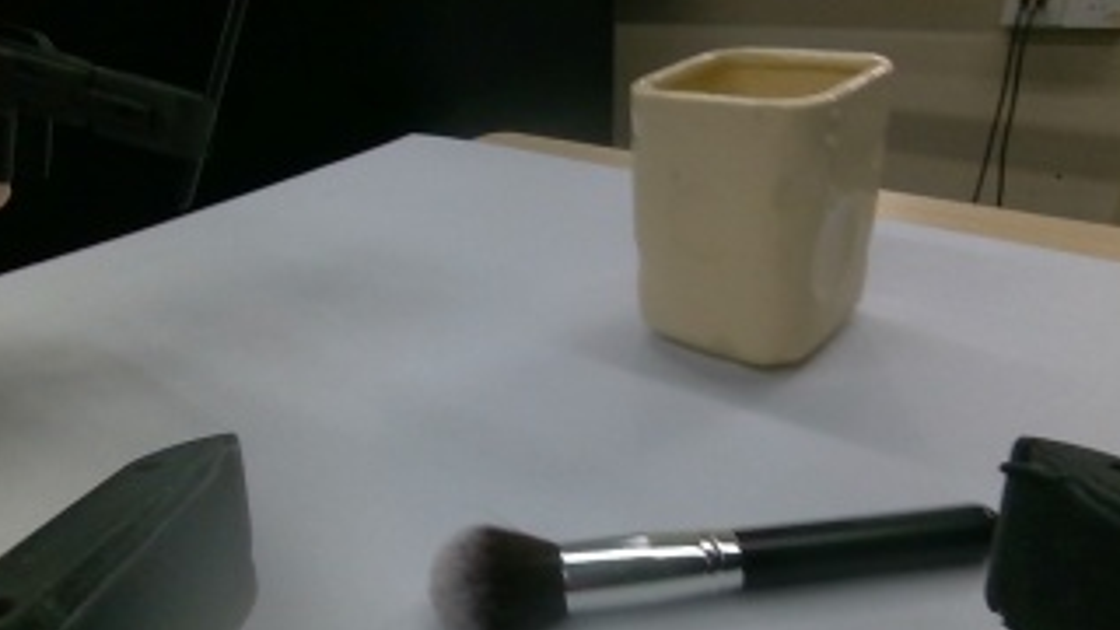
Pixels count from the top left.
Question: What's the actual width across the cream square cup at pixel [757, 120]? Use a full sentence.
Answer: The span of the cream square cup at pixel [757, 120] from edge to edge is 9.3 centimeters.

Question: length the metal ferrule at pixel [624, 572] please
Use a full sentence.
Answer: Along its longest axis, the metal ferrule at pixel [624, 572] measures 5.0 centimeters.

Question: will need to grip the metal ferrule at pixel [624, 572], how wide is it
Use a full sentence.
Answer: A gripper closing on the metal ferrule at pixel [624, 572] needs an opening of about 1.7 centimeters.

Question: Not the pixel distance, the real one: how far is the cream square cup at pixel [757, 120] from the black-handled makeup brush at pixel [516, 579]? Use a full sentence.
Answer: The Euclidean distance from the cream square cup at pixel [757, 120] to the black-handled makeup brush at pixel [516, 579] measures 17.2 centimeters.

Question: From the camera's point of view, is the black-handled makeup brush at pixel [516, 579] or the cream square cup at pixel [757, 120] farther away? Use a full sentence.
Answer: Of the pair the cream square cup at pixel [757, 120] and the black-handled makeup brush at pixel [516, 579], the one farther out is the cream square cup.

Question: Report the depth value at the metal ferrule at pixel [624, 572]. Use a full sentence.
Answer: From the viewpoint of this photo, the metal ferrule at pixel [624, 572] is 21.3 centimeters away.

